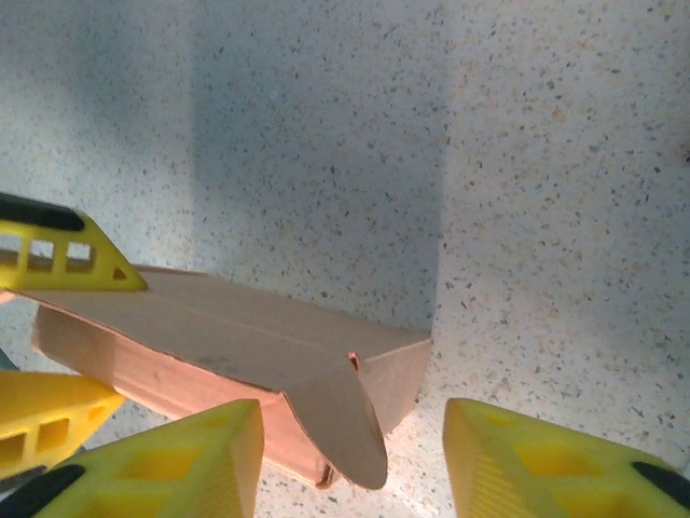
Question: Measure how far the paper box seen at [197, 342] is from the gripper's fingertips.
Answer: 54 millimetres

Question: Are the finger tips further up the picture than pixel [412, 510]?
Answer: yes

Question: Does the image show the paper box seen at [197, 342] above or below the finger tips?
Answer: above

